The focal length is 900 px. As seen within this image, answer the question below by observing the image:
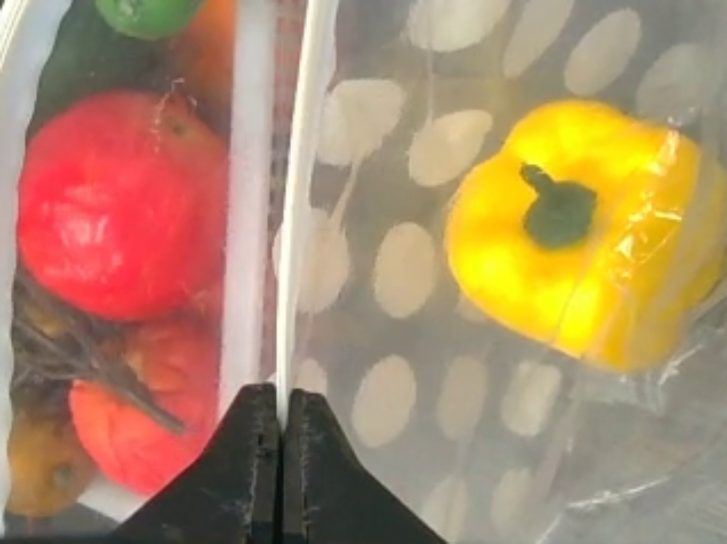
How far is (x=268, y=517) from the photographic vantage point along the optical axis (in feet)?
0.292

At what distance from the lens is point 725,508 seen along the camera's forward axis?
32.0 cm

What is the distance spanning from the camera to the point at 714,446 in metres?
0.319

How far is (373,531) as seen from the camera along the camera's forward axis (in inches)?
3.32

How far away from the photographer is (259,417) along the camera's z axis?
0.123 m
